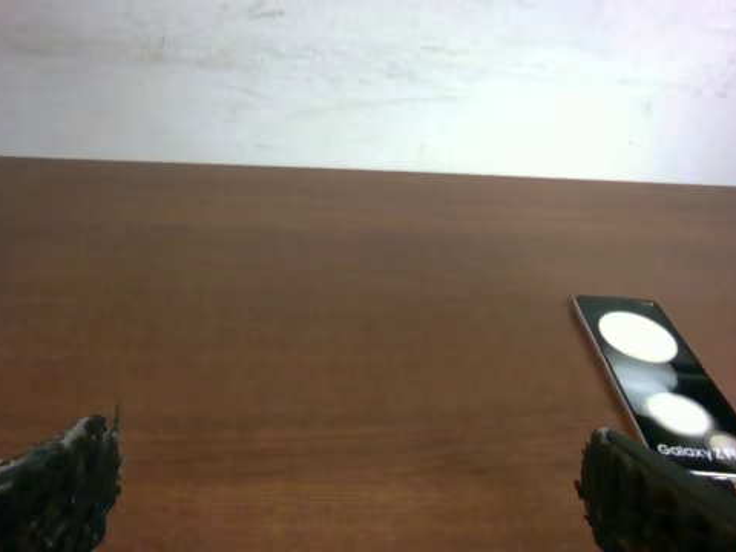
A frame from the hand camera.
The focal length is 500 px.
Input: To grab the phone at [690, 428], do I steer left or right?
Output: Right.
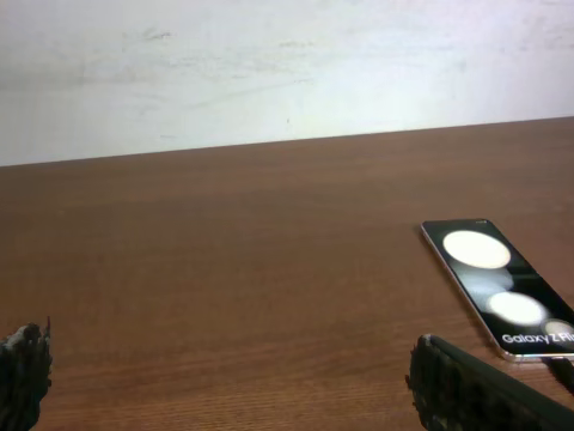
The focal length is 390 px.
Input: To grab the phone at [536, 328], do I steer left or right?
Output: Right.
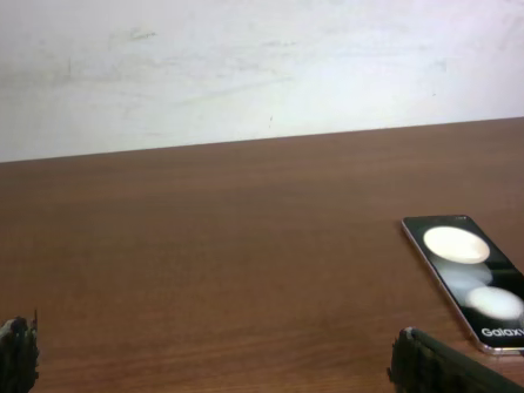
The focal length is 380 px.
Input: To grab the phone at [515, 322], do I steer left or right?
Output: Right.
